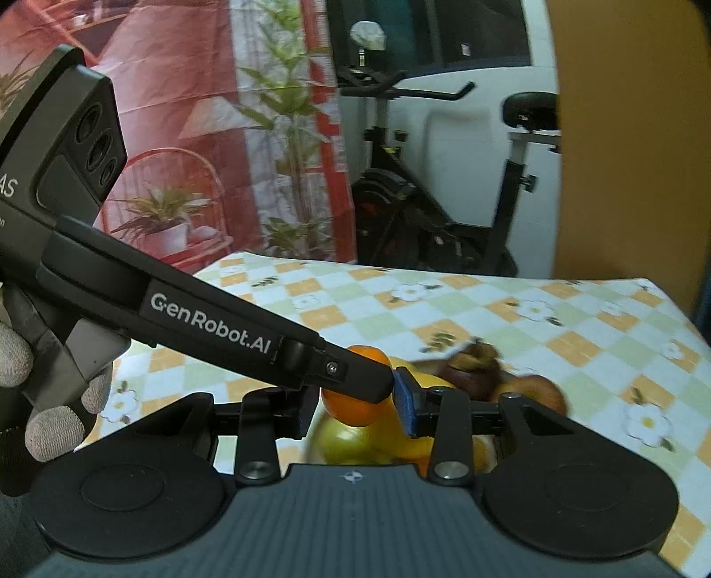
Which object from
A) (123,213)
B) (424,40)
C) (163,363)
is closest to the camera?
(163,363)

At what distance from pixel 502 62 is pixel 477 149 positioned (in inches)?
15.53

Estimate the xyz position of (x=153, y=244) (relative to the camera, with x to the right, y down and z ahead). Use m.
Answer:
(-0.605, -0.146, 0.873)

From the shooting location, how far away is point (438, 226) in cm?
91.8

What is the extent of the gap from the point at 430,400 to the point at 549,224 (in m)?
1.219

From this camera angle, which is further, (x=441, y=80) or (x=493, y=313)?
(x=441, y=80)

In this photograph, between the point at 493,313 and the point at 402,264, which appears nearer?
the point at 493,313

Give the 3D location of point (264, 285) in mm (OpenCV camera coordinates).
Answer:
(-152, -12, 558)

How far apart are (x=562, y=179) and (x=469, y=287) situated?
11.06 inches

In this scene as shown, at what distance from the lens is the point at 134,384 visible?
13.15 inches

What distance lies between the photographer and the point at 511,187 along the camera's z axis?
86.1 cm

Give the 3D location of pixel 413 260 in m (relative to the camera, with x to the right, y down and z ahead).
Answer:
(0.242, -0.127, 1.295)

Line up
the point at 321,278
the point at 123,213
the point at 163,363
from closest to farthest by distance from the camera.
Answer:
the point at 163,363 < the point at 321,278 < the point at 123,213

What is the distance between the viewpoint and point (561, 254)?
1.765ft

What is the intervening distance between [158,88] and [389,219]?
0.953 metres

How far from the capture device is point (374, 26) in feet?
4.301

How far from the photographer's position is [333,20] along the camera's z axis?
1.360m

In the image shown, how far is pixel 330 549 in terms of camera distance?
1.48 inches

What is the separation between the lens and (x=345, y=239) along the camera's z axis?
1.322m

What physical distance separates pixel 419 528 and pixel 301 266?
0.592m

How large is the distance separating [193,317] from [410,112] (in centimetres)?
155.7

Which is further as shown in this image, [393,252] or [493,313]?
[393,252]

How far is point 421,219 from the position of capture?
3.115 ft
